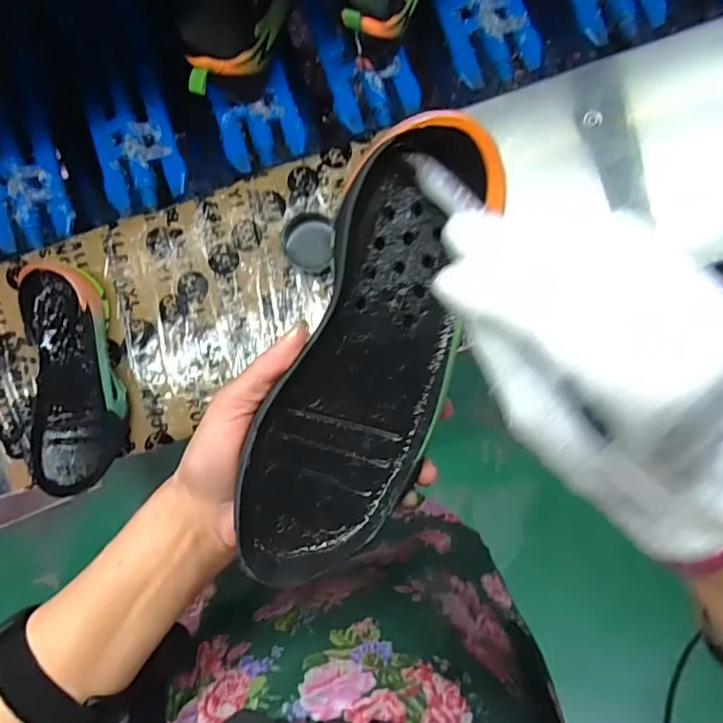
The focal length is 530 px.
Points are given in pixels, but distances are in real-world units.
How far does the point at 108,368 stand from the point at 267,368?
14.15 inches

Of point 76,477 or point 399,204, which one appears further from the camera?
point 76,477

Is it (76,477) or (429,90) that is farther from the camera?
(429,90)

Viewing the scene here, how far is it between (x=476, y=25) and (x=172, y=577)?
61.4 cm

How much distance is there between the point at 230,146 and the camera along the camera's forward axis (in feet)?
2.00

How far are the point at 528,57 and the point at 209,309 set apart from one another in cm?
44.7

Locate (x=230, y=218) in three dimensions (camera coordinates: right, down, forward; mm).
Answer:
(-139, -151, 565)

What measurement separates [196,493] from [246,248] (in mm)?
342

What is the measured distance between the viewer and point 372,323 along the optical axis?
0.28 m

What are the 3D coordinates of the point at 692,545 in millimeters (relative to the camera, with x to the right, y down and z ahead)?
(131, 73, 211)

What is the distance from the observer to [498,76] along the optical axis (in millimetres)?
592

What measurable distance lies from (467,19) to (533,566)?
41.32 inches

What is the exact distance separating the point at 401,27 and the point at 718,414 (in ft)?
1.71

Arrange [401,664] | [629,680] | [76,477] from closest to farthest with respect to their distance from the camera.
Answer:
1. [401,664]
2. [76,477]
3. [629,680]

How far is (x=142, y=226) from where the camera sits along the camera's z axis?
1.877 feet

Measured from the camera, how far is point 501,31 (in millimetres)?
584

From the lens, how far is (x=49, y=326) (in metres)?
0.56

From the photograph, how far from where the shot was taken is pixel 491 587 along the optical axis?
1.623ft

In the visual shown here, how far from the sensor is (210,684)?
0.34 metres

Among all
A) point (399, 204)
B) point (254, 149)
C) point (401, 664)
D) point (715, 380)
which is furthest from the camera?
point (254, 149)

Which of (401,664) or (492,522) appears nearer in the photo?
(401,664)

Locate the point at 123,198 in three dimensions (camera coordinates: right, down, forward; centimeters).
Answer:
(-27.1, -18.6, 60.9)

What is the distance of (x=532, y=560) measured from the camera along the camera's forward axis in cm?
118.0
